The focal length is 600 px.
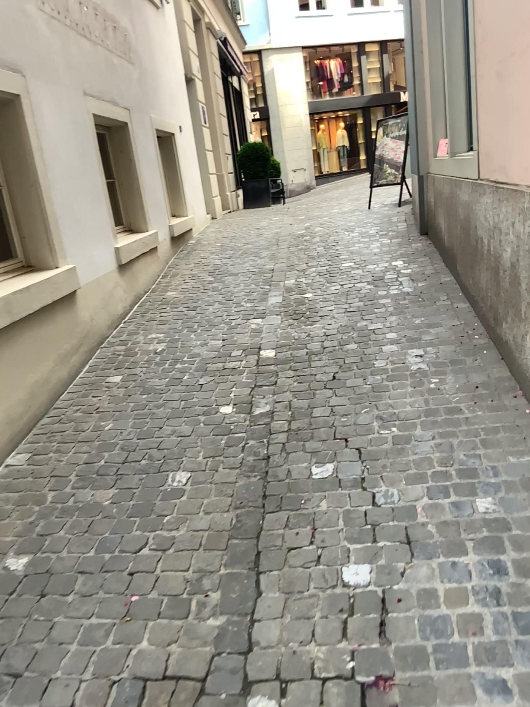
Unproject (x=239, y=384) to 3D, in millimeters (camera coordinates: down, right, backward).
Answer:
(179, -151, -3560)

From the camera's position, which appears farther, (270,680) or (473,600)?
(473,600)

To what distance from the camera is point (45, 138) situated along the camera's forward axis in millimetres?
3855

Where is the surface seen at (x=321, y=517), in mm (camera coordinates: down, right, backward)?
(627, 217, -2309)

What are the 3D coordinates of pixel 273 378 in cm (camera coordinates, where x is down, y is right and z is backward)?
(15, 5, -357)

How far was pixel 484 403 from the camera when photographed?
2.87 meters

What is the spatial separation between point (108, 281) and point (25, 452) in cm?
206

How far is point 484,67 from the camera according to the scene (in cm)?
297

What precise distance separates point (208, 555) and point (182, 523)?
233 millimetres

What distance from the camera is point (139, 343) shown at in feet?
14.3

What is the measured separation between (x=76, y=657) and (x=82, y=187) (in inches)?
137

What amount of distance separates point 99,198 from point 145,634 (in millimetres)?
3738

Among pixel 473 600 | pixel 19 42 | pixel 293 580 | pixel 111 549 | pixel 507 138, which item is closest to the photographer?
pixel 473 600

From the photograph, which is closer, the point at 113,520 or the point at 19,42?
the point at 113,520

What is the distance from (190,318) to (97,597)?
2972 millimetres

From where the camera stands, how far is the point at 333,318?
4367 mm

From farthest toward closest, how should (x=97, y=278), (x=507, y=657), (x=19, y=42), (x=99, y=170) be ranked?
(x=99, y=170) → (x=97, y=278) → (x=19, y=42) → (x=507, y=657)

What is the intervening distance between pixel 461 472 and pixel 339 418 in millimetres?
745

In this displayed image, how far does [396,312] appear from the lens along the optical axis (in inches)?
167

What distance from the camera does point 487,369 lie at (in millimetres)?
3198

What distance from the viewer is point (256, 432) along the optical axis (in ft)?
9.86

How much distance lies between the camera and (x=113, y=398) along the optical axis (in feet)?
11.7
